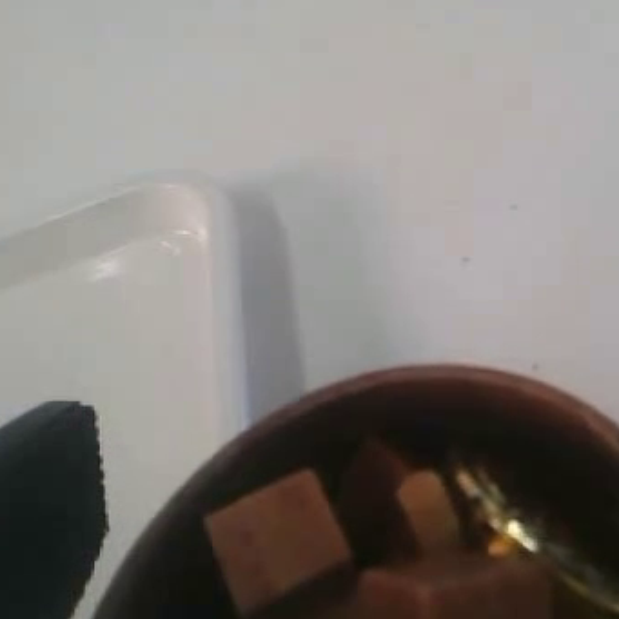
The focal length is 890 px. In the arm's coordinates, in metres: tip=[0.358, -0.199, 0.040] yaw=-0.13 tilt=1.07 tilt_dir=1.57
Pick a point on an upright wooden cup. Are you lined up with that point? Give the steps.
Upright wooden cup: at (445, 409)
Where the gripper would land if lowered straight down: (455, 453)
Gap right in the picture: about 0.003 m
Gap up in the picture: about -0.003 m
Picture right, in the arm's axes = (cos(yaw), sin(yaw)) = (cos(-0.13), sin(-0.13)) = (0.992, -0.130)
Picture up, in the arm's axes = (-sin(yaw), cos(yaw)) = (0.130, 0.992)
Move = gap right * picture right + gap up * picture up = 0.003 * (0.992, -0.130) + (-0.003) * (0.130, 0.992) = (0.003, -0.003) m
New position = tip + move = (0.358, -0.199) + (0.003, -0.003) = (0.361, -0.202) m
Distance to move = sqrt(0.003^2 + (-0.003)^2) = 0.004 m
Lined up (within 0.02 m)? 0.004 < 0.02, so yes
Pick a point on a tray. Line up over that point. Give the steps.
Tray: at (204, 211)
Where the gripper would land if lowered straight down: (455, 453)
Gap right in the picture: about -0.082 m
Gap up in the picture: about 0.106 m
Picture right, in the arm's axes = (cos(yaw), sin(yaw)) = (cos(-0.13), sin(-0.13)) = (0.992, -0.130)
Picture up, in the arm's axes = (-sin(yaw), cos(yaw)) = (0.130, 0.992)
Move = gap right * picture right + gap up * picture up = -0.082 * (0.992, -0.130) + 0.106 * (0.130, 0.992) = (-0.068, 0.116) m
New position = tip + move = (0.358, -0.199) + (-0.068, 0.116) = (0.290, -0.083) m
Distance to move = sqrt((-0.068)^2 + 0.116^2) = 0.134 m
Lined up before moving (within 0.02 m)? 0.134 >= 0.02, so no
